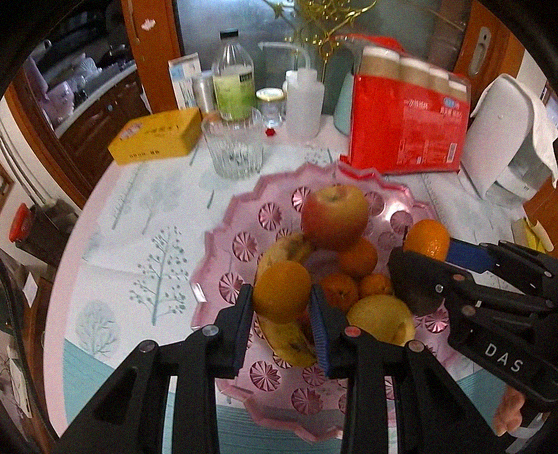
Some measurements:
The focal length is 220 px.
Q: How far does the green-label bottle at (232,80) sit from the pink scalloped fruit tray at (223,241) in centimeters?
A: 27.5 cm
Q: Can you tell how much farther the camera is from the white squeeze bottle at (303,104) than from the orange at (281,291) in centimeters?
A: 19.8 cm
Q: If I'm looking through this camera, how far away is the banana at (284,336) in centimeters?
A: 16.2 cm
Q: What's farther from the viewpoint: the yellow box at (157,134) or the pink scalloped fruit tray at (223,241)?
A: The yellow box
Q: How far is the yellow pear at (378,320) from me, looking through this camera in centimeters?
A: 14.5 cm
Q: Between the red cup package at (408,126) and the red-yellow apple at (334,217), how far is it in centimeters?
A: 20.9 cm
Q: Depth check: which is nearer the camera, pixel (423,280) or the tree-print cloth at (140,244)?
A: Pixel (423,280)
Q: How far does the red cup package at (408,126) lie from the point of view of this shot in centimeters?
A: 23.9 cm
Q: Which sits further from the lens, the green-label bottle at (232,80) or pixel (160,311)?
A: The green-label bottle at (232,80)
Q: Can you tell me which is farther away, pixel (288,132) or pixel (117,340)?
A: Pixel (288,132)
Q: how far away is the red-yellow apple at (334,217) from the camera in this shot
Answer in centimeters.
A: 18.4 cm
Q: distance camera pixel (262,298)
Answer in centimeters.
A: 10.5 cm
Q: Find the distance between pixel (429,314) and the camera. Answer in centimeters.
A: 16.5 cm
